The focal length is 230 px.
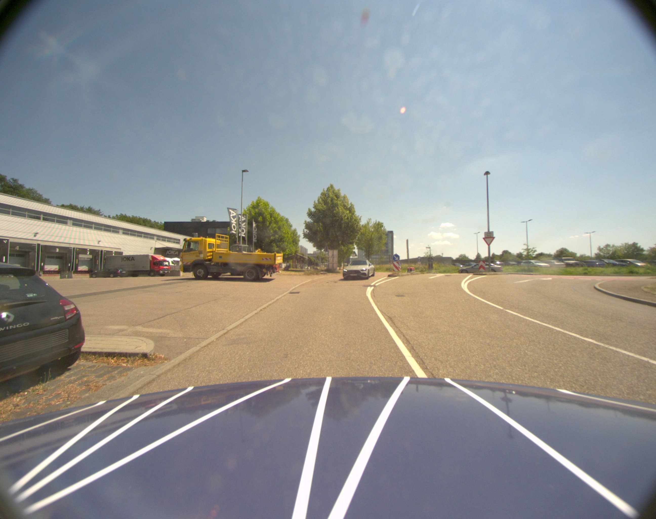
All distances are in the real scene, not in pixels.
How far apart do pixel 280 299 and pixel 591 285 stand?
15715 millimetres

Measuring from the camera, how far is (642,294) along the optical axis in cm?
840

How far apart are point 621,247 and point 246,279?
122 meters

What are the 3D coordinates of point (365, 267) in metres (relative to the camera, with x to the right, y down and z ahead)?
(2.74, 0.42, 17.31)

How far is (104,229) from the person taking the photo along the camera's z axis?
37457 millimetres

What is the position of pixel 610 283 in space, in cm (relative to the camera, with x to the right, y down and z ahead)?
(1455, 109, 1190)

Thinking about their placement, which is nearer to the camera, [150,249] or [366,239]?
[366,239]

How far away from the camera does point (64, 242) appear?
1257 inches

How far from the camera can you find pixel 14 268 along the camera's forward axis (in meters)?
27.3

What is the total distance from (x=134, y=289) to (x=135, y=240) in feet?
139

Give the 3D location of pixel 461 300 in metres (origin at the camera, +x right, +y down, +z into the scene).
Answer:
(4.90, 1.41, 8.52)

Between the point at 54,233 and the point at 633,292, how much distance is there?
53.6m

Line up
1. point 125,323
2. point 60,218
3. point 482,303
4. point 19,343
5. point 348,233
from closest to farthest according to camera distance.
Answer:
point 19,343, point 125,323, point 482,303, point 348,233, point 60,218

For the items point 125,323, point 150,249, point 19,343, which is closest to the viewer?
point 19,343

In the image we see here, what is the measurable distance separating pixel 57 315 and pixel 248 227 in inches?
1314

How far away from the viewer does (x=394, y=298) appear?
960 cm

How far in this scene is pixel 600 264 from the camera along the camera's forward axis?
3305 centimetres

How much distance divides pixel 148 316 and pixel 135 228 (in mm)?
48697

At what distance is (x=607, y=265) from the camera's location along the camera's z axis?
3216 cm

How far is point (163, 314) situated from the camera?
6.88 meters

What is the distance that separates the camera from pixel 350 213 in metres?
26.6

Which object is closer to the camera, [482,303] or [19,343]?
[19,343]

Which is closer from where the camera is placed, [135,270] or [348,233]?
[348,233]
